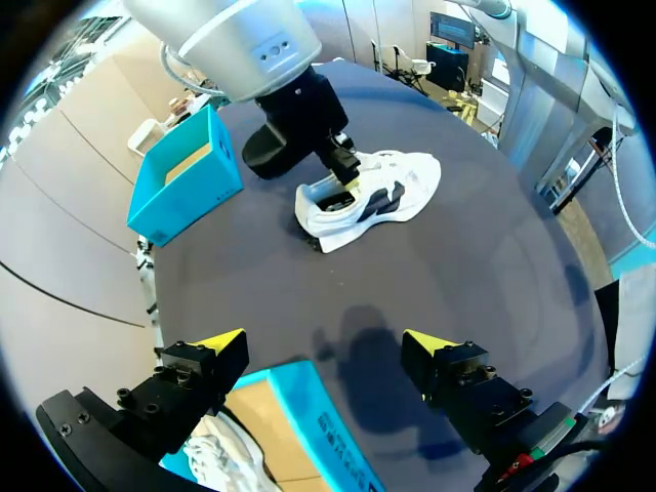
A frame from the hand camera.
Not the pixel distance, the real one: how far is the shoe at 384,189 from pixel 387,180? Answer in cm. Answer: 1.4 cm
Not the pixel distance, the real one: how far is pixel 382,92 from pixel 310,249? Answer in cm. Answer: 60.1 cm
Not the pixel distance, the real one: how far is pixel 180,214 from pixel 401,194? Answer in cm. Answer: 49.5 cm
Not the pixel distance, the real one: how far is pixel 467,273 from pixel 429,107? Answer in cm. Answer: 52.2 cm
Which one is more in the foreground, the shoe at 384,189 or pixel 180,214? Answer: The shoe at 384,189
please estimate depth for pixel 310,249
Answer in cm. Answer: 38.9 cm
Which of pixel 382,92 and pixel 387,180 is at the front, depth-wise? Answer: Pixel 387,180
